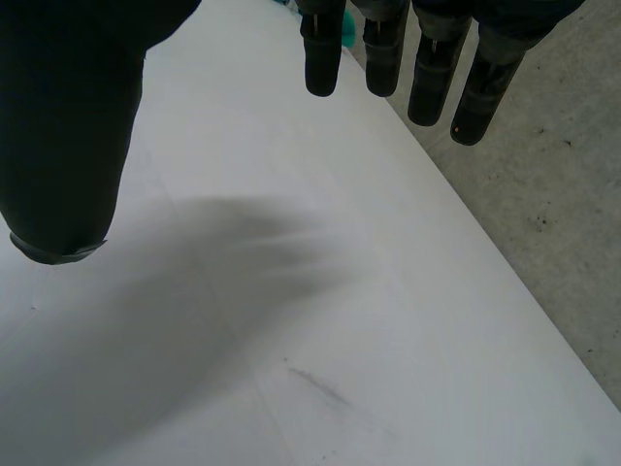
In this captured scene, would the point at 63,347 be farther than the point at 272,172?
No

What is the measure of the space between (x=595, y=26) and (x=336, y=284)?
21.60 inches

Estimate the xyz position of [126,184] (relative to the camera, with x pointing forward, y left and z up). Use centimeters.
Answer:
(20.2, 9.6, 2.4)

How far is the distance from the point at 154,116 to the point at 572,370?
0.582 meters

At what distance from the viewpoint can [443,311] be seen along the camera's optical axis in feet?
1.149

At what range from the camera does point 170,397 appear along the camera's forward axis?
156 mm

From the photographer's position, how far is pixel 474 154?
2.055ft

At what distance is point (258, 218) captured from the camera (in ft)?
0.840

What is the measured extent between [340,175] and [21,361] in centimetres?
29.5

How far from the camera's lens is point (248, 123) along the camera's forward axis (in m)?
0.320

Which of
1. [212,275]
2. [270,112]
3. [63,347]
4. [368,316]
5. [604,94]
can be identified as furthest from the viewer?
[604,94]

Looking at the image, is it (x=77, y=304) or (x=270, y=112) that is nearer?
(x=77, y=304)

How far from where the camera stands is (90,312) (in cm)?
15.5

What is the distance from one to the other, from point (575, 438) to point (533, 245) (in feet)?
0.947

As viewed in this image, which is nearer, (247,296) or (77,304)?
(77,304)

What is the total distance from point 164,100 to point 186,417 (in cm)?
20.6

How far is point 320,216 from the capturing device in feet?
1.007

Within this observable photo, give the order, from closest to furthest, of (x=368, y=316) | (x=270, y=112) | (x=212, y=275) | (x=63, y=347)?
(x=63, y=347), (x=212, y=275), (x=368, y=316), (x=270, y=112)

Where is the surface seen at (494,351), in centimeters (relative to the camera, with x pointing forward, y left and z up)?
(37.1, -18.3, -11.9)

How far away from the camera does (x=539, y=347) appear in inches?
18.45

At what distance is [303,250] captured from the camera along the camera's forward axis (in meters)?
0.267

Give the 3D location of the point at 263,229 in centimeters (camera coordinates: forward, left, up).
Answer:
(25.3, 2.9, 0.0)

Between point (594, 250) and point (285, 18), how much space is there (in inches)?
22.26
